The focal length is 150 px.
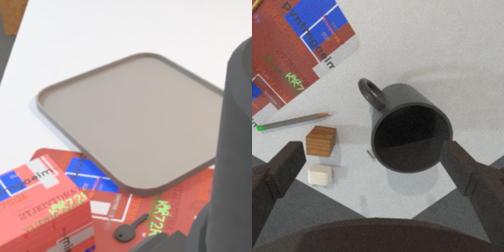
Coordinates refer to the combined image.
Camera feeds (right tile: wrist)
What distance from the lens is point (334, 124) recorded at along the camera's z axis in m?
0.266

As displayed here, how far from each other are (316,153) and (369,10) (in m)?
0.218

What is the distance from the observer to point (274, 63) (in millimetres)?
223

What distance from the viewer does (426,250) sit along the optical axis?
0.067 feet

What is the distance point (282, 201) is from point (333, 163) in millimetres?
1662

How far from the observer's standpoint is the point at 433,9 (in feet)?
0.653

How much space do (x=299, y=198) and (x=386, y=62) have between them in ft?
5.684

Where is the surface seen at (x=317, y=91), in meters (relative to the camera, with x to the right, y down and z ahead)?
(-0.098, -0.055, 0.241)

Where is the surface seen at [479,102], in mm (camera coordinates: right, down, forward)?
(168, -39, 252)

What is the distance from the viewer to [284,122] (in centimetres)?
25.3

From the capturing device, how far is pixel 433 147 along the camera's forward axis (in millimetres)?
184

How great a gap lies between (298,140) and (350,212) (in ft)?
5.305

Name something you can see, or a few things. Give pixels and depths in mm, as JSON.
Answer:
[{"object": "block", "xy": [320, 141], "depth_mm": 231}, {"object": "charger", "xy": [320, 174], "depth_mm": 282}, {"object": "pencil", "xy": [291, 121], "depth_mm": 253}, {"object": "mug", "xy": [405, 127], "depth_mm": 265}, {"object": "bolt", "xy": [370, 155], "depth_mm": 287}]

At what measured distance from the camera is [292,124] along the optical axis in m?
0.259

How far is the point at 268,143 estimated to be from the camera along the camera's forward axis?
0.280 meters
